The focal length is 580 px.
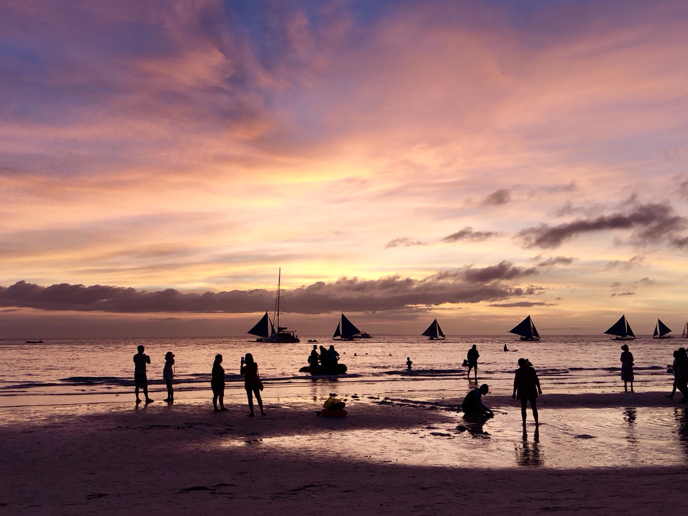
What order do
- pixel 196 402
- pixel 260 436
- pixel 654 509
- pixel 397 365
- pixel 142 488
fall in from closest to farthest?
pixel 654 509, pixel 142 488, pixel 260 436, pixel 196 402, pixel 397 365

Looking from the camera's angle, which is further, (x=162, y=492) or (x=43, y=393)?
(x=43, y=393)

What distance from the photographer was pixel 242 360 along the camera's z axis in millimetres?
21732

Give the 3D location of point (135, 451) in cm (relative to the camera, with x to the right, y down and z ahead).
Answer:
(-521, 483, 1437)

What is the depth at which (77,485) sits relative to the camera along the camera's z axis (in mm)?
11129

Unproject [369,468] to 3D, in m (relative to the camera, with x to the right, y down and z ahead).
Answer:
(0.53, 4.46, 12.49)

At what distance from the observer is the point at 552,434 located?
54.6 feet

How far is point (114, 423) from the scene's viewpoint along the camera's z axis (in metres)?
19.0

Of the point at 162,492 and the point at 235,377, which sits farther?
the point at 235,377

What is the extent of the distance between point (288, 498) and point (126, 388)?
27.0 meters

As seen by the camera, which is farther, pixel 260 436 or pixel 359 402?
pixel 359 402

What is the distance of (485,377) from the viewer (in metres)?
43.7

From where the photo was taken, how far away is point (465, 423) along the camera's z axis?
62.6 ft

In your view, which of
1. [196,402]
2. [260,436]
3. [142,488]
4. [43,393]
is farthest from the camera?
[43,393]

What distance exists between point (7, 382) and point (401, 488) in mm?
37842

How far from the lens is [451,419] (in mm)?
19903

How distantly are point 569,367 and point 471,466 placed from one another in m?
48.4

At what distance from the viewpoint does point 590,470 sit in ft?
39.5

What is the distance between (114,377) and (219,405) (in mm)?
22339

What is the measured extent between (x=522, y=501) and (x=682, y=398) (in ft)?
61.5

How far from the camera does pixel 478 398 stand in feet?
65.0

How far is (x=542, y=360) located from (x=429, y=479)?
213 feet

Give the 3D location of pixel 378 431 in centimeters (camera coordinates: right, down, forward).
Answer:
(102, 520, 1764)
